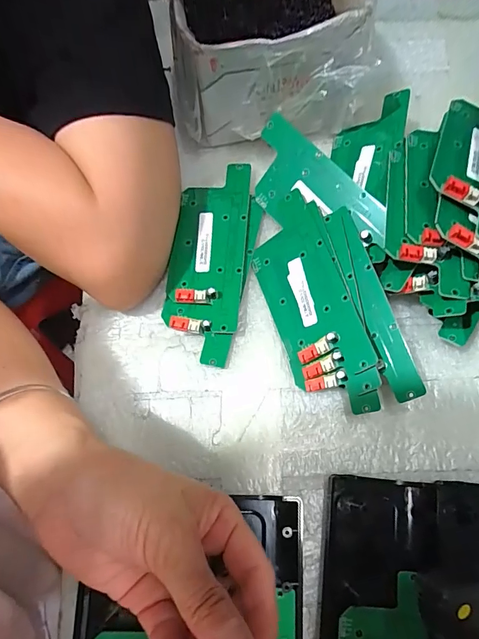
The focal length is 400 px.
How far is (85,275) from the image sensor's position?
0.893ft

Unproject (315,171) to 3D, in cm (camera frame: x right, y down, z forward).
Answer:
(5.6, -10.1, 30.5)

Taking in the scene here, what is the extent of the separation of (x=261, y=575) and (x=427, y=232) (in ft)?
0.725

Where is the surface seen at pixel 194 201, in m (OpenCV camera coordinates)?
(-0.033, -0.086, 0.331)

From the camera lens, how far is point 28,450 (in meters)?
0.185

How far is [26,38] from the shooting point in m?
0.351

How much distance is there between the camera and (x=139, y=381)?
0.278 m

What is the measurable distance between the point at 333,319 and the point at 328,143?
164 millimetres

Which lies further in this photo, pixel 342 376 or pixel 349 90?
pixel 349 90

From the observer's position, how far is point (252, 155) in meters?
0.347

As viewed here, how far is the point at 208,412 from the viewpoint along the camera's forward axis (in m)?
0.270

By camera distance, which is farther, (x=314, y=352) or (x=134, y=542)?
(x=314, y=352)

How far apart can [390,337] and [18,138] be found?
25.7 centimetres

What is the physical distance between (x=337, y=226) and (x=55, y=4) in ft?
0.790

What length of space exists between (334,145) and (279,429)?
9.04 inches

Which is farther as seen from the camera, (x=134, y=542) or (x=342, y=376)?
(x=342, y=376)

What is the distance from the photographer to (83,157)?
0.266 metres

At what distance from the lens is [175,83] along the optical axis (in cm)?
37.9

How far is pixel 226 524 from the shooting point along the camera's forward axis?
0.594ft

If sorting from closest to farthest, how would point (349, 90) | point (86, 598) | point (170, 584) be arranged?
point (170, 584)
point (86, 598)
point (349, 90)

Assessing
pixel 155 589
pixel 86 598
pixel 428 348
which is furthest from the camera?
pixel 428 348

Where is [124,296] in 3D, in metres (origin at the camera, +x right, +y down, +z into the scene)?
(-0.079, -0.012, 0.287)

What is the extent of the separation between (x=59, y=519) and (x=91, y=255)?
0.520ft
